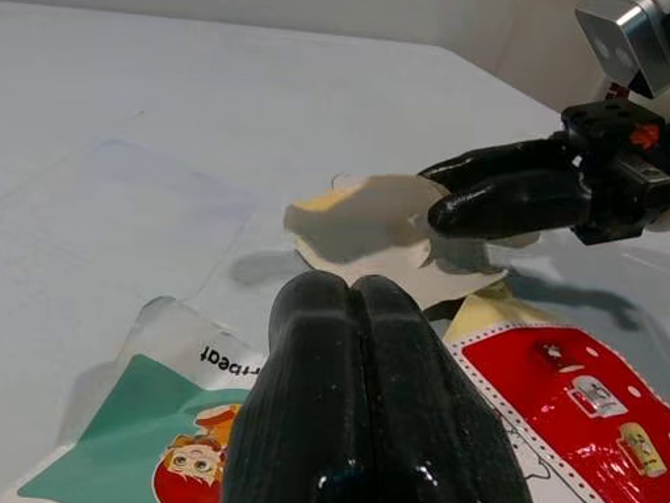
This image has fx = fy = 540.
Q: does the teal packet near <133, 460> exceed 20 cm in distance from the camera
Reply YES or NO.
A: NO
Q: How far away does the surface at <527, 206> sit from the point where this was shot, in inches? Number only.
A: 9.1
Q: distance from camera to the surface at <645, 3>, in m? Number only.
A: 0.199
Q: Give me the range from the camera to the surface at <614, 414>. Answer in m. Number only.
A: 0.199
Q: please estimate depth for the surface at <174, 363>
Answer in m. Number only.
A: 0.171
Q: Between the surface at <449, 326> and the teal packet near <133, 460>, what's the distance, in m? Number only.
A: 0.144
